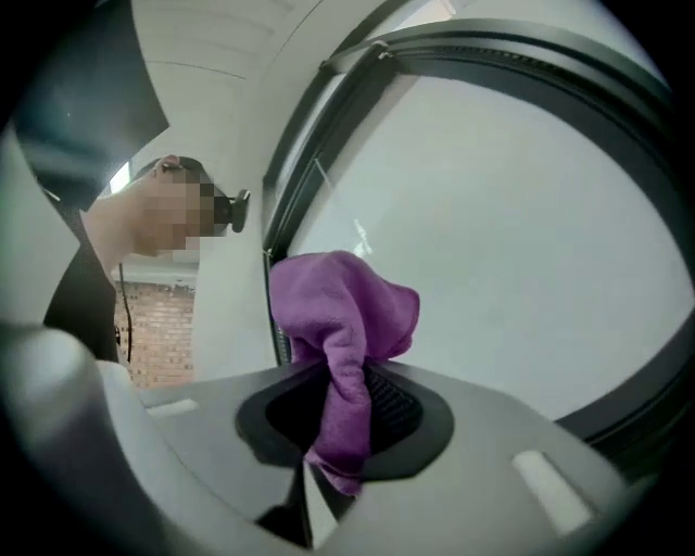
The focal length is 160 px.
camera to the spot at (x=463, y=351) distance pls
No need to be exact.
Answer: 20 cm
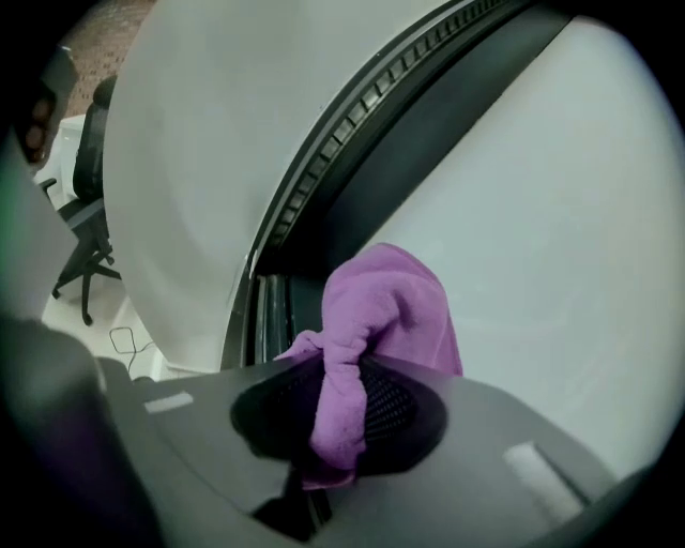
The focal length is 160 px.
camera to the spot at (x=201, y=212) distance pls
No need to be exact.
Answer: 17 cm
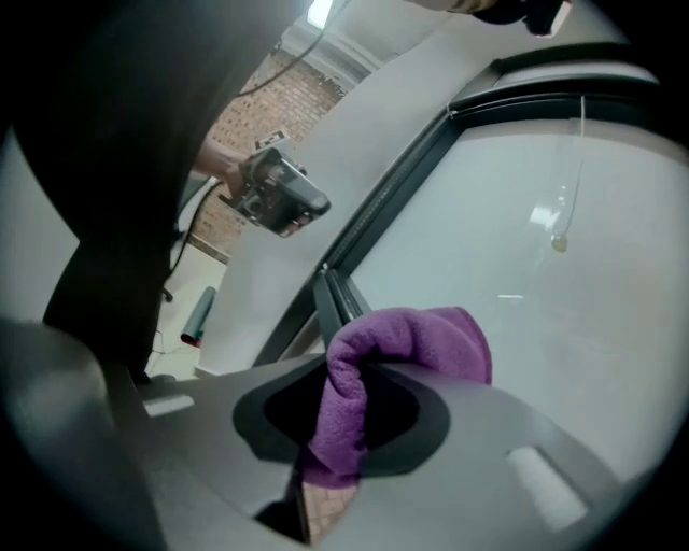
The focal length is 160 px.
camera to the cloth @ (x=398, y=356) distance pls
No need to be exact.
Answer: 9 cm
